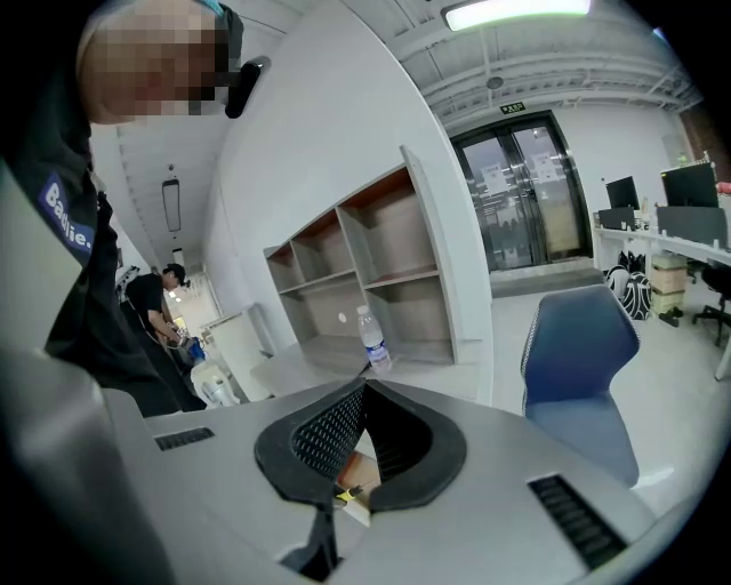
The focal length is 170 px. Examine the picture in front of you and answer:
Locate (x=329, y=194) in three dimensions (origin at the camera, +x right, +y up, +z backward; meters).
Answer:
(-0.154, 0.407, -0.647)

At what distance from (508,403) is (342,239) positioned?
1.518 m

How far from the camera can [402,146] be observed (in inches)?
13.19

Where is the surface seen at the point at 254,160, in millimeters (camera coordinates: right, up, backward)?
(-769, 907, -879)

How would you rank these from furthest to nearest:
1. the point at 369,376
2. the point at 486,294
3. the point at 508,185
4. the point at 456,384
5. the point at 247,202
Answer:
1. the point at 508,185
2. the point at 247,202
3. the point at 369,376
4. the point at 486,294
5. the point at 456,384

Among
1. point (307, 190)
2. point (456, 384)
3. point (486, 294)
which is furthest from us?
point (307, 190)

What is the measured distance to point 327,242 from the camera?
28.81 inches

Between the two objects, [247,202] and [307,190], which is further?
[247,202]

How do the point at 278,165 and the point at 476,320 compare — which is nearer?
the point at 476,320

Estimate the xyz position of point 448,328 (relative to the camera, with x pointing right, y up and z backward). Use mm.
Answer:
(280, -121, -556)

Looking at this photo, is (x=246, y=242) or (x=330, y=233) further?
(x=246, y=242)

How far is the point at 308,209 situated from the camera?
2.417 feet

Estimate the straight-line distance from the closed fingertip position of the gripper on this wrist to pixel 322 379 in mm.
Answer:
546

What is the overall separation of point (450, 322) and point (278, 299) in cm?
119.0

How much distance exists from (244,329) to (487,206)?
3490 millimetres

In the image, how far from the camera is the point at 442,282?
1.298ft

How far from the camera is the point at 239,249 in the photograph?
1402mm

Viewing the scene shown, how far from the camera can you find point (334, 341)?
87.6 cm

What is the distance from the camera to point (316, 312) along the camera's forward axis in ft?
3.140

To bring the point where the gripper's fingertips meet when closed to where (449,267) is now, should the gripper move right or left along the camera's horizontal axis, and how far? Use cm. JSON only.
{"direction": "right", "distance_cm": 23.8}

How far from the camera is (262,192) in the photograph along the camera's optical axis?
918 millimetres

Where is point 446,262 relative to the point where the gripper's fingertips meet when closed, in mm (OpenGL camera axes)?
(215, 135, -322)

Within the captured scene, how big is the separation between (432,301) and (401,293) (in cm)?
11.4

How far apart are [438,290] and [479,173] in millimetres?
2939

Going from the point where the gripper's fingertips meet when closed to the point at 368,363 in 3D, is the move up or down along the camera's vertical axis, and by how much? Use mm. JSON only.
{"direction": "down", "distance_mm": 193}

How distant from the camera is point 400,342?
2.188ft

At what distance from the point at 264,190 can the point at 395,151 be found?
0.880 metres
